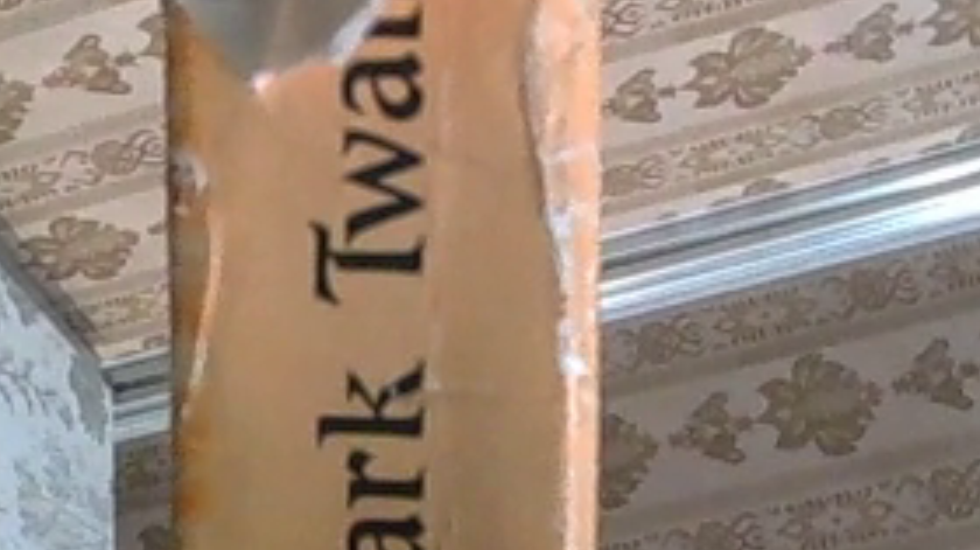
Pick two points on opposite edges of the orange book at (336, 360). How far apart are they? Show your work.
Actual size: about 1.8 cm
Edges: (176, 360), (593, 360)
Size in pixels = 593 - 176 = 417 px
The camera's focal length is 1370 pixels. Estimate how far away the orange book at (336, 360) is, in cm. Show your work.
Distance = focal length * actual size / size in pixels = 1370 * 1.8 / 417 = 5.9 cm
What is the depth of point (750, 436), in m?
0.817
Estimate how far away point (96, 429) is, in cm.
84.2
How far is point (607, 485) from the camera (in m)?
0.825
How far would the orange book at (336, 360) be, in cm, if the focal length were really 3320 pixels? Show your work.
Distance = focal length * actual size / size in pixels = 3320 * 1.8 / 417 = 14.3 cm
